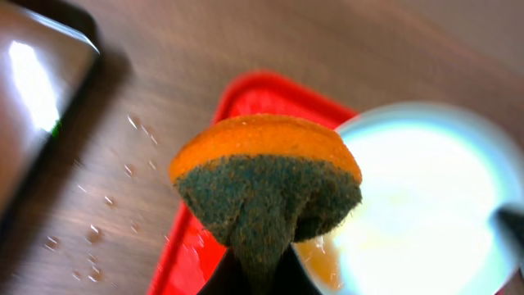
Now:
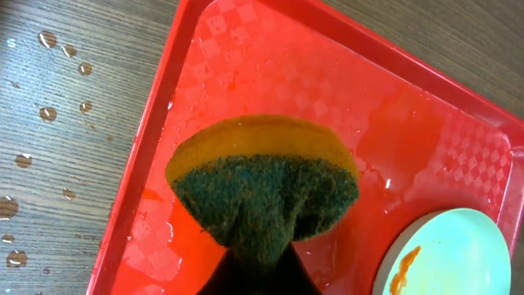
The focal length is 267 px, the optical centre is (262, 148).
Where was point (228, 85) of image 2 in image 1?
hidden
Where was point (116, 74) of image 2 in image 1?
[176, 144]
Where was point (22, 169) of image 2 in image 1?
[109, 208]
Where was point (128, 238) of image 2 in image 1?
[174, 264]
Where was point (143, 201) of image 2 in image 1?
[188, 236]
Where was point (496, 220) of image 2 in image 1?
hidden
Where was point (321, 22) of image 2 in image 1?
[318, 107]
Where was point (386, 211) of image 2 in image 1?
hidden
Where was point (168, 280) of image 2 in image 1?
out of view
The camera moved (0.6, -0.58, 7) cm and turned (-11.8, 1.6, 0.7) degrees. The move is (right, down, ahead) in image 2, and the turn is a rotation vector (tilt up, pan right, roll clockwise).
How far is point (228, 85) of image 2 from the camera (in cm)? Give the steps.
Match in image 1: hidden, so can't triangulate
Estimated depth ≈ 19.3 cm
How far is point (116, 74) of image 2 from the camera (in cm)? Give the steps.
Match in image 1: (176, 144)
Lens distortion: small
Without the rotation = (176, 144) rotated by (11.8, -1.6, -0.7) degrees = (165, 89)
Parallax in x = 165 - 116 = 49 px
Pixels from centre = 165 - 262 = -97 px
Depth = (focal length × move right - pixels from centre × move ahead) / parallax = (267 × 0.6 - (-97) × 7) / 49 = (160.2 - (-679)) / 49 = 839.2 / 49 = 17.1 cm
